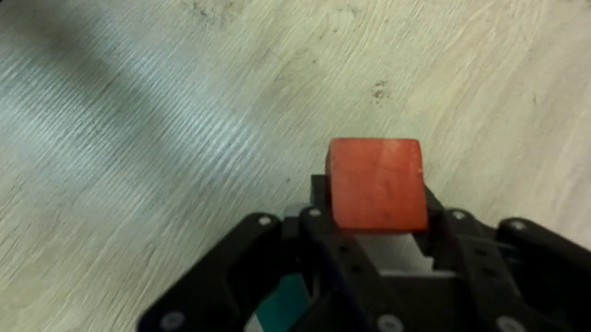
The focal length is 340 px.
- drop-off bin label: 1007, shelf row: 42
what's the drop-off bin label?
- 1007
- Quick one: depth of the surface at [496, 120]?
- About 320mm from the camera.
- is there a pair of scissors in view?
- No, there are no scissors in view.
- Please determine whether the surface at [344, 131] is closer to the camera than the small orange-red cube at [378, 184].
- no
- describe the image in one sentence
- A wrist camera view of a black robotic gripper with a red block at its jaws, above a light wood-grain surface.
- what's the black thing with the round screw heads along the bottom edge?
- the robot's gripper
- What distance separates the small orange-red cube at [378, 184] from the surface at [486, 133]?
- Looks like 231mm.
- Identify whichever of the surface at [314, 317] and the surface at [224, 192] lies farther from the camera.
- The surface at [224, 192], I'd say.
